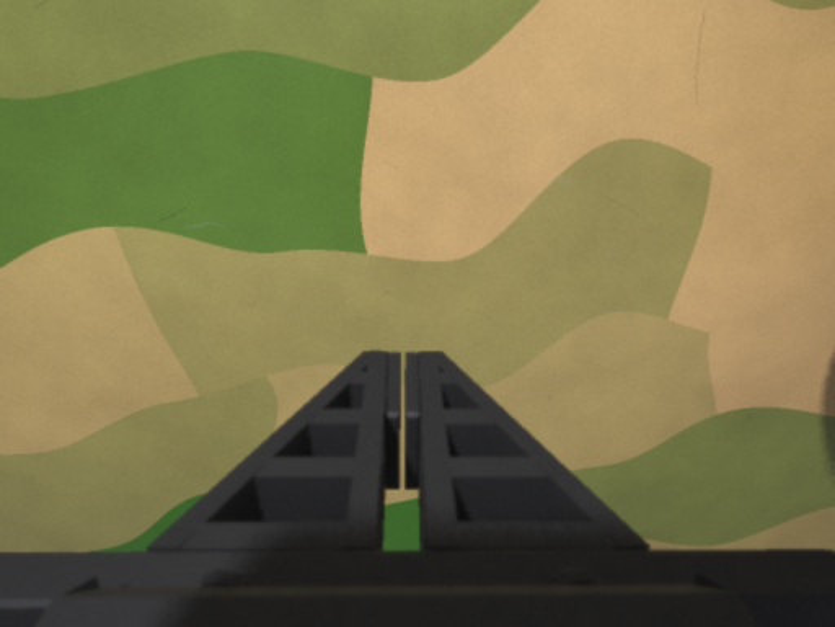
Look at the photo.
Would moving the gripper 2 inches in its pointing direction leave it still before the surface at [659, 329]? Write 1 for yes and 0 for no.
1
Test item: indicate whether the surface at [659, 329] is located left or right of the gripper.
right
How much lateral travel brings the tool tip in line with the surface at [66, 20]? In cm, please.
left: 8.1 centimeters
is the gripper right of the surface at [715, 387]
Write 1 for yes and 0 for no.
0
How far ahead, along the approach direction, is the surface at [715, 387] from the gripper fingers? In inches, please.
2.7 inches
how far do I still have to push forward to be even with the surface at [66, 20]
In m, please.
0.065 meters
